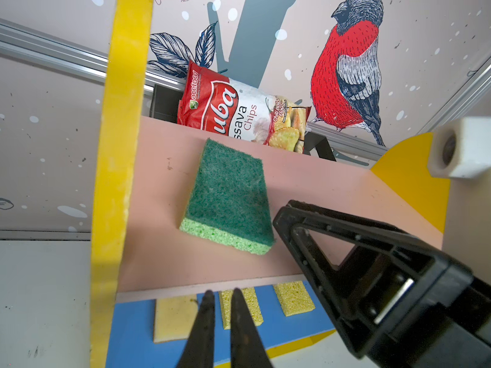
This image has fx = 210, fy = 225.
remaining stroke from the gripper tips to the green sponge located at (228,212): 7.2 centimetres
up-down alignment to the blue board located at (134,350), tool frame: 25.8 centimetres down
TCP lateral offset to the green sponge located at (228,212): 0.7 centimetres to the right
gripper advance needed to reach the yellow sponge located at (293,297): 23.1 centimetres
lateral correction for the blue board located at (134,350): left
